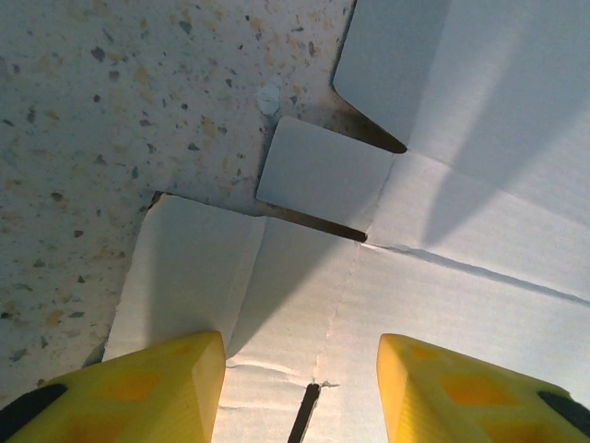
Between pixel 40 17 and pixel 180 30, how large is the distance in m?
0.026

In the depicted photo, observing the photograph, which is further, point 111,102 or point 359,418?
point 359,418

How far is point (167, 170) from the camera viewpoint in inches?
3.29

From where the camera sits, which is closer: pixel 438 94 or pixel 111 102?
pixel 111 102

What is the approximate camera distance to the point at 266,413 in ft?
0.342

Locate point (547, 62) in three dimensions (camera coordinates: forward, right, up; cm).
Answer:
(11.9, 8.4, 5.3)

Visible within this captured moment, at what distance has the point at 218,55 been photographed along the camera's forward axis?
0.280 feet

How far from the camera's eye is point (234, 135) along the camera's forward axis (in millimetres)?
91

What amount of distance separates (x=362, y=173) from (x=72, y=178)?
0.071 meters

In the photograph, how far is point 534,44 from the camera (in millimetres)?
116

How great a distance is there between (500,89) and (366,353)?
93mm

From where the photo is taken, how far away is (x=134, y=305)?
84 millimetres

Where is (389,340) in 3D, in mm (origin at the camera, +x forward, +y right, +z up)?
(84, 22, -28)

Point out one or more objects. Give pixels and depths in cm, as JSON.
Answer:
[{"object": "creased card", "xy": [442, 286], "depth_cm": 11.6}]

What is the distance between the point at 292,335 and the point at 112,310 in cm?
4.7

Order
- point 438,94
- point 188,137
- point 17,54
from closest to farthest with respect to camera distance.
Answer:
point 17,54 < point 188,137 < point 438,94

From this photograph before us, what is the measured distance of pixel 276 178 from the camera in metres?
0.099

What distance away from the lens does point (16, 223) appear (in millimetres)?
69
